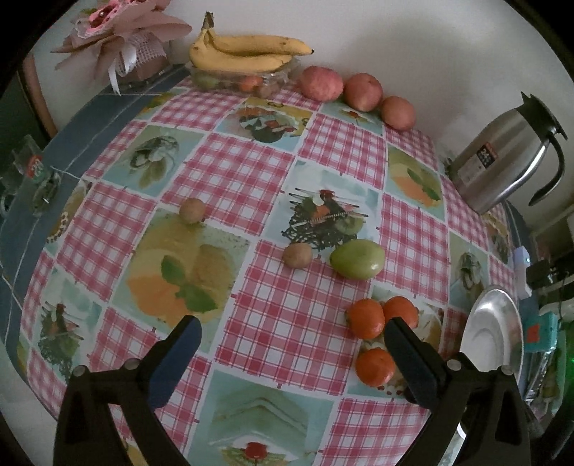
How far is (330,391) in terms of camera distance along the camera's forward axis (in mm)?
168

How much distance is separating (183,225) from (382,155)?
284 mm

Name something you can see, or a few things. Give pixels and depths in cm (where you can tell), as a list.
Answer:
- steel kettle (502,158)
- green mango-like fruit (357,259): 18.5 cm
- oranges (366,319): 16.9 cm
- pink bouquet (118,39)

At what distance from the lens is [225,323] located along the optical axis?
0.578ft

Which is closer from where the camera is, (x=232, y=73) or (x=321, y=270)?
(x=321, y=270)

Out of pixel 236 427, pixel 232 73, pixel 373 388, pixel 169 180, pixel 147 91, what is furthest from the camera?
pixel 147 91

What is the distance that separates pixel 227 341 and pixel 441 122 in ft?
1.75

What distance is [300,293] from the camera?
19.8cm

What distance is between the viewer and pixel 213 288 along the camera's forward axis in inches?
7.30

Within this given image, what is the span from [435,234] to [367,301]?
168 millimetres

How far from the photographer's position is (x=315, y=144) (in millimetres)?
269

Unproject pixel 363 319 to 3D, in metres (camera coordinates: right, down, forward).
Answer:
(0.060, 0.055, 0.170)

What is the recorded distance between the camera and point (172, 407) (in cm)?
13.5

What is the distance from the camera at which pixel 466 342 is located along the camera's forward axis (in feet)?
0.67

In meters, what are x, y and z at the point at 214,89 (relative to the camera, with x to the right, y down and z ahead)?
(-0.133, -0.285, 0.292)

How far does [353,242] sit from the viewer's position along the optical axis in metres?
0.19

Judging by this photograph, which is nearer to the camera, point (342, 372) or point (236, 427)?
point (236, 427)

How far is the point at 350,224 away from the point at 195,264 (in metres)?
0.16
